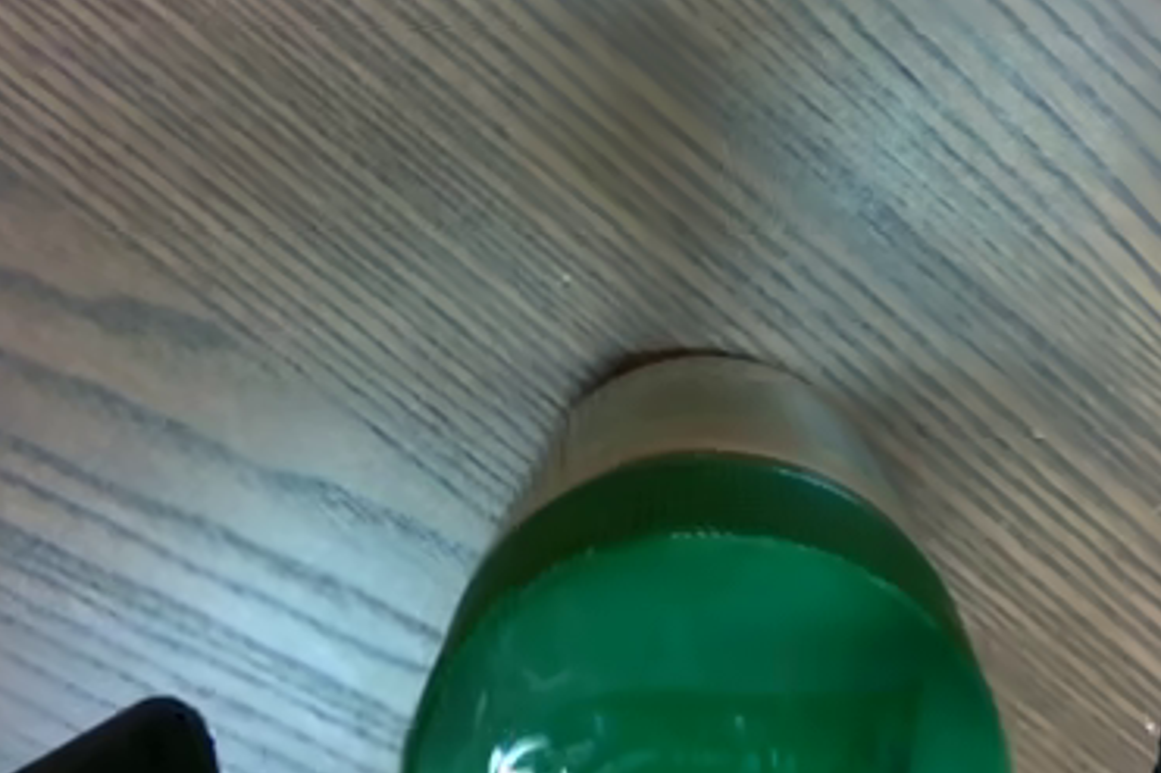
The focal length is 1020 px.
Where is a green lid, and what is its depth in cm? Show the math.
Pixel: (715, 721)
Edge pixels: (420, 705), (993, 705)
Apparent size = 993 - 420 = 573 px
Real size ≈ 6.0 cm
Distance from the camera = focal length × real size / apparent size = 1020 × 6.0 / 573 = 10.7 cm
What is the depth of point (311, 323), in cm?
18.1
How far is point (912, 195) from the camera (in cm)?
17.7
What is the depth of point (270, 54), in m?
0.171
